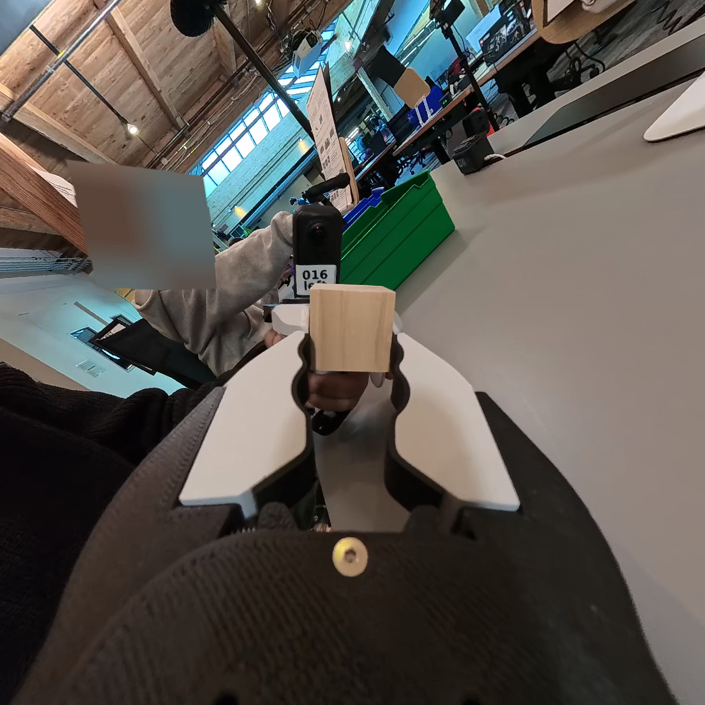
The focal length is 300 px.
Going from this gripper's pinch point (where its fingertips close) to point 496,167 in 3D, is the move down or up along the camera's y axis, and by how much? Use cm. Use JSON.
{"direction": "up", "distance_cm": 34.2}

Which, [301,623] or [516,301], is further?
[516,301]

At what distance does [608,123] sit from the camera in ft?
1.236

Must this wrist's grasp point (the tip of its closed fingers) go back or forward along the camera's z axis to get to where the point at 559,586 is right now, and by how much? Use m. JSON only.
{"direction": "back", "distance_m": 0.095}

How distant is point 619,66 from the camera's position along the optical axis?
1.561ft

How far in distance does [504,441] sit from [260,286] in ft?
3.231

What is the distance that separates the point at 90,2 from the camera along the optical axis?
263.2cm

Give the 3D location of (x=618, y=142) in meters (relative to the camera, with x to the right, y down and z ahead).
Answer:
(0.300, -0.236, 0.333)

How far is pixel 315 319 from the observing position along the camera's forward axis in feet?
0.438

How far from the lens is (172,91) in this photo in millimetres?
4413

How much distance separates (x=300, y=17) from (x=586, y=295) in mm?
7383

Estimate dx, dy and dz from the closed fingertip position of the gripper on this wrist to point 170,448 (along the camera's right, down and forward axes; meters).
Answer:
(-0.045, 0.031, -0.072)

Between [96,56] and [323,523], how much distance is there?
505.4 cm

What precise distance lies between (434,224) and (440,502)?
48.8cm

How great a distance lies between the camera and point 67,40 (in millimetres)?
2723

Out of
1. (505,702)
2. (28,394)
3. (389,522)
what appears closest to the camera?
(505,702)

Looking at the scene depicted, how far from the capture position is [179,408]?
0.392 m

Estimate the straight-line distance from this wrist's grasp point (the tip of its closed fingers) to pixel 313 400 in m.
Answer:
0.121

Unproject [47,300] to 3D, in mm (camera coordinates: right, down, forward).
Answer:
(-4140, -700, 4011)

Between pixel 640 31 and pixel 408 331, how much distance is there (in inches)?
164.21

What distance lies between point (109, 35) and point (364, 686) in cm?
509.3

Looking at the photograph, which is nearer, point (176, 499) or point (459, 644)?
point (459, 644)

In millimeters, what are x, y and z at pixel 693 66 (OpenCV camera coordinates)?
(382, -320, 331)

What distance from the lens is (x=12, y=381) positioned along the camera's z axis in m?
0.294

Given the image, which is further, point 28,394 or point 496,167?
point 496,167

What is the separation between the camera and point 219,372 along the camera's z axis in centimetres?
114.3

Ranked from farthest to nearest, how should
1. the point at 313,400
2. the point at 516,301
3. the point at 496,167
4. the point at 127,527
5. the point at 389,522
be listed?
the point at 496,167 > the point at 516,301 > the point at 313,400 > the point at 389,522 > the point at 127,527
